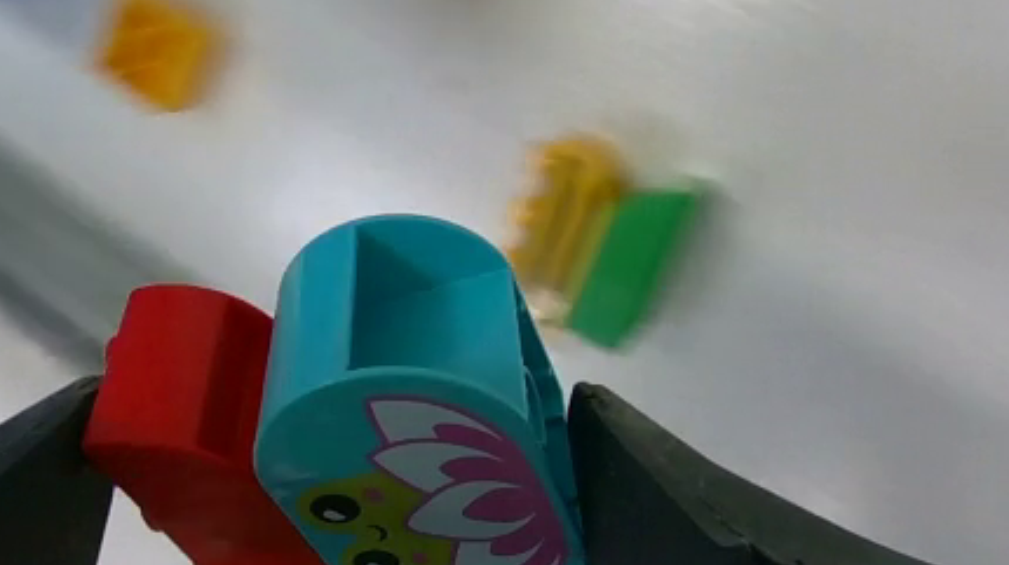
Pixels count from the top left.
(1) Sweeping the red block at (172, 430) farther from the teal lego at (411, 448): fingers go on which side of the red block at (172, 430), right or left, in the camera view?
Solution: right
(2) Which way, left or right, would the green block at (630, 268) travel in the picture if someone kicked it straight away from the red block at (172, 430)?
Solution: right
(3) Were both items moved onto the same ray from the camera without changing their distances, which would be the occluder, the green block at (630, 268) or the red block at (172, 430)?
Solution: the red block
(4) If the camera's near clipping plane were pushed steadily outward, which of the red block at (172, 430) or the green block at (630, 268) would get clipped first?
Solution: the red block
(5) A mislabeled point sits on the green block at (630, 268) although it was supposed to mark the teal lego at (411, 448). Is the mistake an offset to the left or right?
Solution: right
